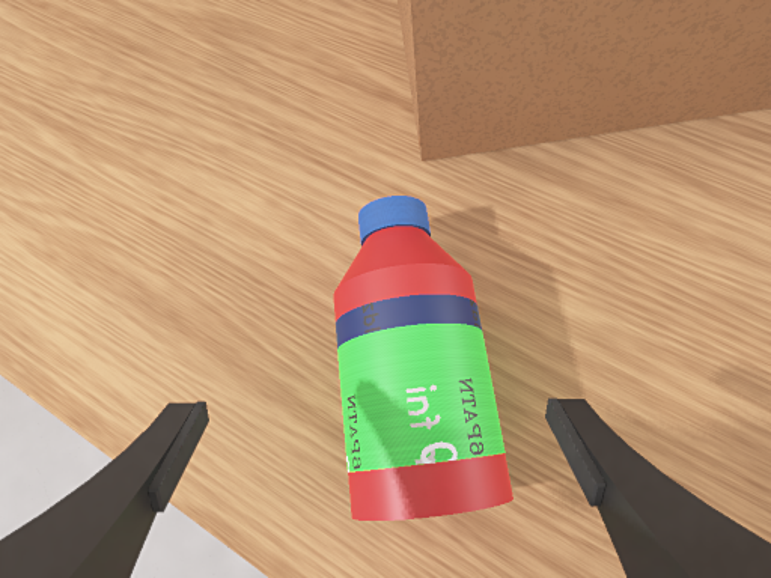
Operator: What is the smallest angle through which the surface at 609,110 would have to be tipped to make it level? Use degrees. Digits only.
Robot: 90
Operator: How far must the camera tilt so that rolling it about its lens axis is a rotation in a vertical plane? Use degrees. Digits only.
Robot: 70
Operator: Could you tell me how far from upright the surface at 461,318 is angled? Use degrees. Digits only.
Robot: 45
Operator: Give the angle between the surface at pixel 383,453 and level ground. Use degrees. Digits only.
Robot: 26
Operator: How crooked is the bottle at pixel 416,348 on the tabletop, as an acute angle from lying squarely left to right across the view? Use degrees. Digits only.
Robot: 83
